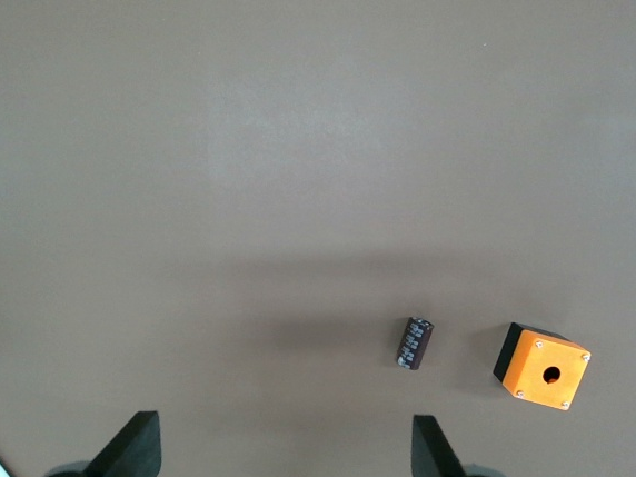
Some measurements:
Along the gripper's pointing direction, would the small black component near [418, 330] lie beyond a 78 centimetres advance? Answer in JSON.

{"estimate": false}

The small black component near [418, 330] right of the gripper? Answer in JSON.

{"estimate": true}

